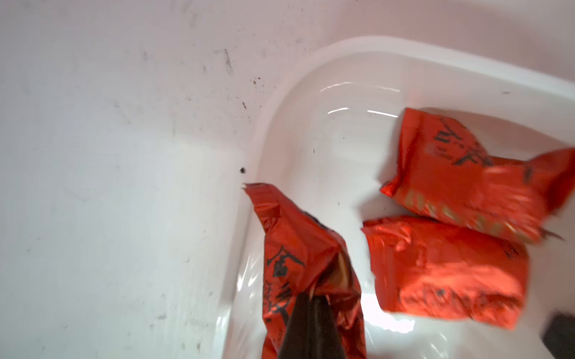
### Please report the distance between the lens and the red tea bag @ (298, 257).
around 9.2 cm

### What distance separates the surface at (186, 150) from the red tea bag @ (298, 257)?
around 12.3 cm

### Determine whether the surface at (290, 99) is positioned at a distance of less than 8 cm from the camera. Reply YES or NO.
NO

